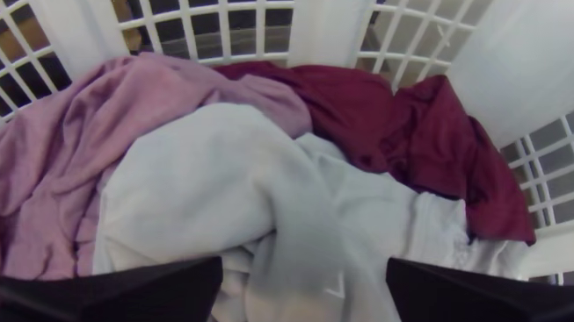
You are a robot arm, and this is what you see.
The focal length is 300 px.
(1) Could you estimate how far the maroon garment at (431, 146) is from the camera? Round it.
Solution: Depth: 18 cm.
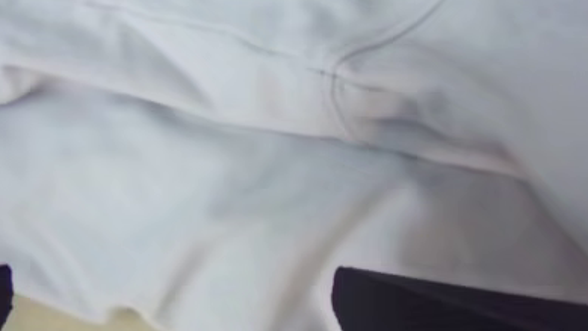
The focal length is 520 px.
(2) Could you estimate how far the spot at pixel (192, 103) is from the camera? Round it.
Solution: Depth: 17 cm.
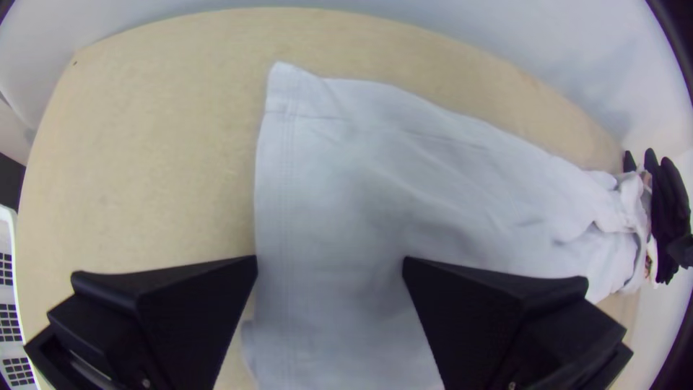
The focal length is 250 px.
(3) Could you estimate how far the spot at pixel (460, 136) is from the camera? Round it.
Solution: Depth: 16 cm.
